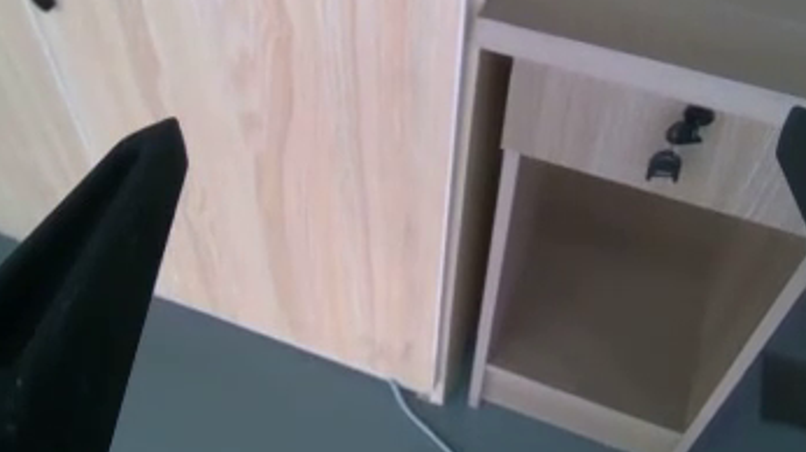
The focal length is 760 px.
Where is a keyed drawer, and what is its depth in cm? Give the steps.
Pixel: (590, 124)
Opposite edges: (648, 188), (674, 99)
Apparent size = √((674 − 648)² + (188 − 99)²) = 93 px
Physical size ≈ 7.3 cm
Distance from the camera = focal length × physical size ÷ apparent size = 760 × 7.3 ÷ 93 = 59.7 cm
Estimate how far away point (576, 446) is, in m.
1.057
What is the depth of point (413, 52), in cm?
60.6
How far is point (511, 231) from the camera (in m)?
0.790
